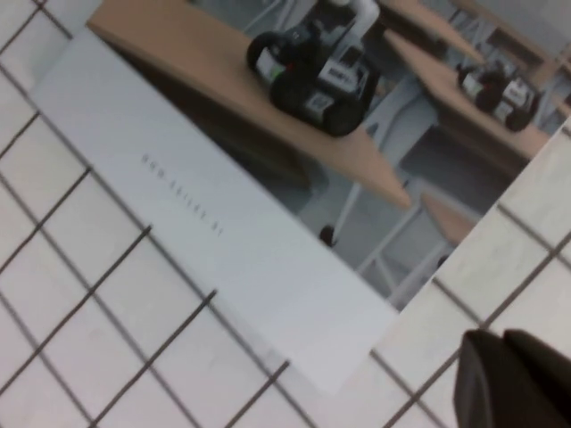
<question>How far does the camera sit from pixel (161, 373), in centimetres? Number only.</question>
<answer>26.2</answer>
<question>the depth at pixel (284, 265), in centimetres? Number only.</question>
<answer>24.4</answer>
<question>Of pixel (119, 188) and pixel (550, 316), which sits deeper in the scene?</question>
<answer>pixel (119, 188)</answer>
<question>Measure how far pixel (161, 373) and pixel (119, 188) are from each other. Give it in centimetres. Number only.</question>
<answer>9.3</answer>
<question>Pixel (173, 104) is it farther from camera than pixel (499, 399)? Write 1 for yes and 0 for no.</question>
<answer>1</answer>
<question>How much distance separates the camera from pixel (355, 150), in centimetres? Number only.</question>
<answer>24.2</answer>
